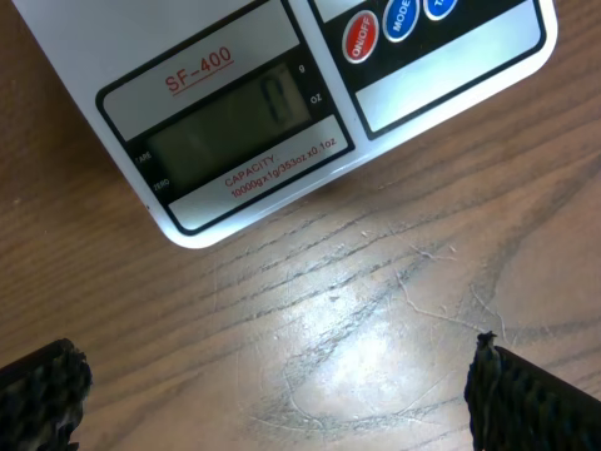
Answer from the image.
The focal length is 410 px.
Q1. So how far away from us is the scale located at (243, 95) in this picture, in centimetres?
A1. About 13.2 cm.

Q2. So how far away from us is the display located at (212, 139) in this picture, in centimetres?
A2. About 13.6 cm.

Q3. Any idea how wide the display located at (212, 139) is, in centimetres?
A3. About 2.1 cm.

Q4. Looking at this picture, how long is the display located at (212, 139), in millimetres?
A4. About 52 mm.

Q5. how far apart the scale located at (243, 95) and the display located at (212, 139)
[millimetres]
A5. About 18 mm.

